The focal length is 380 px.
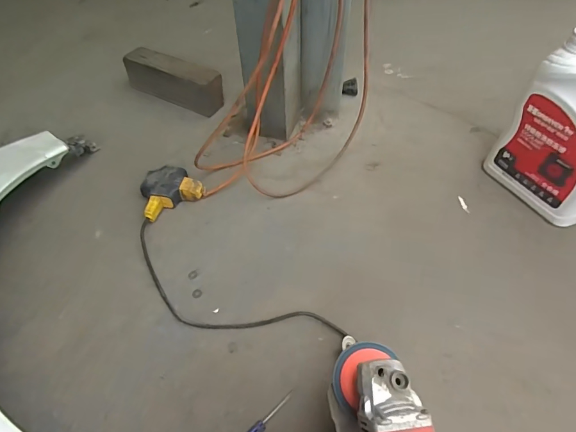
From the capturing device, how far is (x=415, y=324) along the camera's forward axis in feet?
2.233

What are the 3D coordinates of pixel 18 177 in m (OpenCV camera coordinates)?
(-0.545, -0.078, 0.745)

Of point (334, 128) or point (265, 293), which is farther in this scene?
point (334, 128)

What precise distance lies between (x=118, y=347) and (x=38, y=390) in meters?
0.126

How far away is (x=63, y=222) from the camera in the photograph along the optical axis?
2.484ft

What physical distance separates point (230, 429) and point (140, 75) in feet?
2.985

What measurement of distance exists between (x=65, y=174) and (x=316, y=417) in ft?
2.298

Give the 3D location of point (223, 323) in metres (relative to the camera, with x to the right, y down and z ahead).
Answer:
(-0.113, 0.187, 0.659)

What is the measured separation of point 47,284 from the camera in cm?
67.4

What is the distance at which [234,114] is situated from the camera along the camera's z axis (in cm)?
99.6

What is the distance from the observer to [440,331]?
0.680 m

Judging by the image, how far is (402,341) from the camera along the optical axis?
2.163 feet

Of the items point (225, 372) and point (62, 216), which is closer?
point (225, 372)

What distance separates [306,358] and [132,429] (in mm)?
283

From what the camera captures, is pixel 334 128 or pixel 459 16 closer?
pixel 334 128

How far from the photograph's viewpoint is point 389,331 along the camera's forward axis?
664 mm

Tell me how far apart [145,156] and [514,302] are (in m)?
0.844

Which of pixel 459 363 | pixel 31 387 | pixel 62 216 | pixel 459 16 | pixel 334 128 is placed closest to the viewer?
pixel 31 387

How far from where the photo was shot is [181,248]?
0.748m

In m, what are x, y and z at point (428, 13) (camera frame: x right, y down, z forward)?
(0.530, -0.770, 1.479)

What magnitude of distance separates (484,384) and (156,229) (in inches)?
25.52

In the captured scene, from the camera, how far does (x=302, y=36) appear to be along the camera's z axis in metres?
0.798

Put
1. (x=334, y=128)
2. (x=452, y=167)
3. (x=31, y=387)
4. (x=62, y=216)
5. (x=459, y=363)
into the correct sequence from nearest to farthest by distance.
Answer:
(x=31, y=387) → (x=459, y=363) → (x=62, y=216) → (x=452, y=167) → (x=334, y=128)
